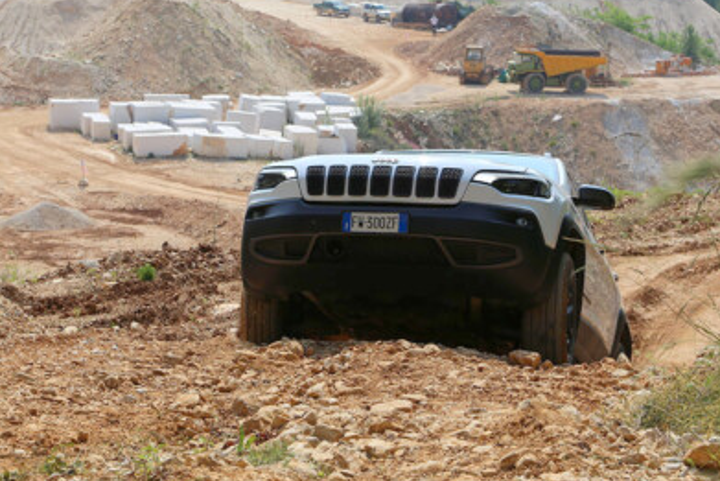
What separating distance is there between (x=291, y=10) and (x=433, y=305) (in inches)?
2510

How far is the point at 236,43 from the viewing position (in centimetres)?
4578

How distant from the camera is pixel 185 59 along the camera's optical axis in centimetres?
4304

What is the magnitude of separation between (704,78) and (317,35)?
1658 centimetres

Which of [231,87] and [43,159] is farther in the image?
[231,87]

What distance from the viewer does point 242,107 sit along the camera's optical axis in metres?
35.8

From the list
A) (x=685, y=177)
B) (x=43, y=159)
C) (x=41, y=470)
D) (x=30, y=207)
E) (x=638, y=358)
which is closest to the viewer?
(x=685, y=177)

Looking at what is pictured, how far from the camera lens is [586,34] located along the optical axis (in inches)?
2319

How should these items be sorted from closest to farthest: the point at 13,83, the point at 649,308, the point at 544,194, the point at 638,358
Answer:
the point at 544,194, the point at 638,358, the point at 649,308, the point at 13,83

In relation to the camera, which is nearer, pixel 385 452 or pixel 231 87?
pixel 385 452

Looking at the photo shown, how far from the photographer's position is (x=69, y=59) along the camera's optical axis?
42367 millimetres

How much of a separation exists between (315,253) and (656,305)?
7488 millimetres

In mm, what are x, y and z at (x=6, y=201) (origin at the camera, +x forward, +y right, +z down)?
(24602, -6603, -724)

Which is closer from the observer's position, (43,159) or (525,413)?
(525,413)

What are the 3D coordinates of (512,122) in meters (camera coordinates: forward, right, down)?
(43.30, 5.06, -3.90)

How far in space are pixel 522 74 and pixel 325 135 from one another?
52.3 ft

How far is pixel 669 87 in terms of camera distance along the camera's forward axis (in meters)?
51.6

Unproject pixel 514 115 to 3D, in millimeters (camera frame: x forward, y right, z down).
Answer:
(43607, 5153, -4171)

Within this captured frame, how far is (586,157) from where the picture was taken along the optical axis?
42957 millimetres

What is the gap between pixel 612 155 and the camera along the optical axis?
4351 cm

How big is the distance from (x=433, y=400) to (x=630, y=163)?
38.7 m

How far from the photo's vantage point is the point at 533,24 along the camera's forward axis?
56.1 meters

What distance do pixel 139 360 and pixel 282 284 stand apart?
0.95m
